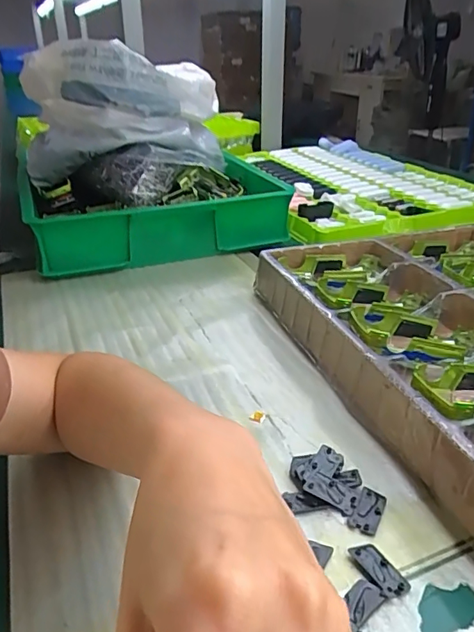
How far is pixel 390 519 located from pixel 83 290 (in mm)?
442

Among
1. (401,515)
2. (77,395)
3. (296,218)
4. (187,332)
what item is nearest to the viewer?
(77,395)

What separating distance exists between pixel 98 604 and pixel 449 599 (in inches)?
7.40

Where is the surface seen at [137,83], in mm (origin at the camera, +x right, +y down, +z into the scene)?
(-143, -334, 721)

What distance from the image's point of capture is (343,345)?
1.393 feet

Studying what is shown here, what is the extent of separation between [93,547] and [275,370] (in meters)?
0.222

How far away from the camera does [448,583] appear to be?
0.911 feet

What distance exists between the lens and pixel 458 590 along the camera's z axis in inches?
10.79

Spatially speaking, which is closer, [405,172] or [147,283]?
[147,283]

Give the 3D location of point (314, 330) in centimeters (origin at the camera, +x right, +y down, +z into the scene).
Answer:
(7.2, 1.4, 47.0)

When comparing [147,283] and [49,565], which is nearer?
[49,565]

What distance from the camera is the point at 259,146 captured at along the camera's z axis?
4.371ft

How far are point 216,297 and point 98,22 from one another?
790 mm

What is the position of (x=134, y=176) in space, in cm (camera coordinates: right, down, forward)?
(-15.8, -21.5, 77.2)

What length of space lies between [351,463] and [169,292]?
32.7 cm

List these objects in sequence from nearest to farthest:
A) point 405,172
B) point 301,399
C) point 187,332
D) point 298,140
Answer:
1. point 301,399
2. point 187,332
3. point 405,172
4. point 298,140

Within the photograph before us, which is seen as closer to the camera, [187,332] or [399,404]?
[399,404]

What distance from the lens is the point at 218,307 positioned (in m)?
0.567

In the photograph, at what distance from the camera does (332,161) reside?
3.767 ft

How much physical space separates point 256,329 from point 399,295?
0.169 m

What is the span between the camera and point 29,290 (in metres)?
0.627

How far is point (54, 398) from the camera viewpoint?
0.309 m

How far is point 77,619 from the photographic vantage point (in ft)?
0.857
